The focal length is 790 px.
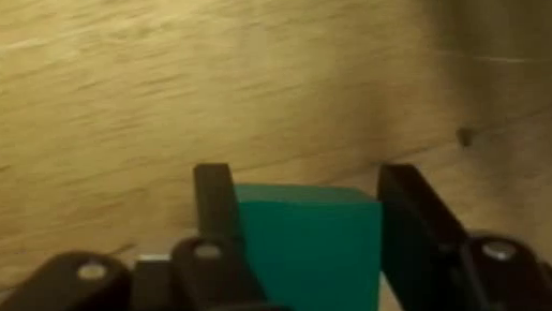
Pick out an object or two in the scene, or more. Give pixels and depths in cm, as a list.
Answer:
- green block (314, 275): 16.4 cm

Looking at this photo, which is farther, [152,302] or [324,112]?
[324,112]

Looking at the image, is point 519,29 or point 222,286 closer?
point 222,286

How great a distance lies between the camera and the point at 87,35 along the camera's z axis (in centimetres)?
22.6

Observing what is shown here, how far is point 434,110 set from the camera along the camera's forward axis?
250mm

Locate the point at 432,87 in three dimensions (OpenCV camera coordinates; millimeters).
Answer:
(47, -21, 249)

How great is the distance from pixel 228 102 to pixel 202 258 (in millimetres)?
116

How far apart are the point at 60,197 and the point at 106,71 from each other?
41 mm

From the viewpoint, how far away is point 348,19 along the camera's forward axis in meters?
0.241

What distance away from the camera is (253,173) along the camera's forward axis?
0.241m

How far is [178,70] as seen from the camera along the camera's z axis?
233mm

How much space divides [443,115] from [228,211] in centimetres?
12.3

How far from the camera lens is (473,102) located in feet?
0.826

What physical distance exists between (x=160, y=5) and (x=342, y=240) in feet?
0.334

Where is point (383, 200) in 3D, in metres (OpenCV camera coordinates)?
(0.022, 0.009, 0.170)

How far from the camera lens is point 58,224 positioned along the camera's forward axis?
0.761 feet

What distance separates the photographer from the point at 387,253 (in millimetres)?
167

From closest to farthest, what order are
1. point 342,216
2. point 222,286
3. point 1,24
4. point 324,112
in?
point 222,286
point 342,216
point 1,24
point 324,112
